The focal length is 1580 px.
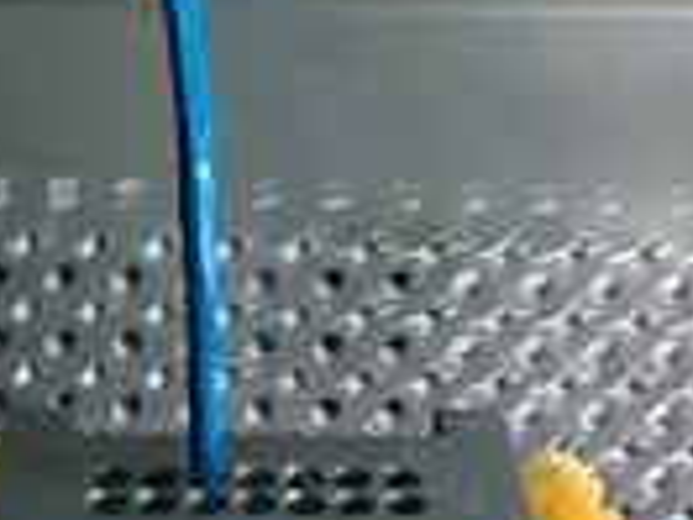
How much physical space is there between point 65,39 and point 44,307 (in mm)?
80

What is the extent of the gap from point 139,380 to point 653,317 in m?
0.153

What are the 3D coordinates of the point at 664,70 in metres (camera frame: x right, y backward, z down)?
(0.089, -0.451, -0.053)

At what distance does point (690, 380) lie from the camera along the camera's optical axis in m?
0.475

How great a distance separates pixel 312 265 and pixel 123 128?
68 millimetres

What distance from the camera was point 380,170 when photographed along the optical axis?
45.5 cm

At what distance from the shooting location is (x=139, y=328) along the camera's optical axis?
0.465 metres

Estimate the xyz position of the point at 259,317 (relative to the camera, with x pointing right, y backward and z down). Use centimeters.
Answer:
(-2.6, -46.6, 1.7)

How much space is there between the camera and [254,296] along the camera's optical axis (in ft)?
1.523

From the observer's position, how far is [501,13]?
44.5 cm

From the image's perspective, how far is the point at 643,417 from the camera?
1.568 feet

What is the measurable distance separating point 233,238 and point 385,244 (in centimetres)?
4.5

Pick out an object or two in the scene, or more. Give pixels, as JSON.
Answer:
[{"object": "blue cable", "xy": [186, 118]}]

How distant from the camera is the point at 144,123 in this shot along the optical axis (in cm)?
44.9

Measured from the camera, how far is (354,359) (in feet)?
1.541
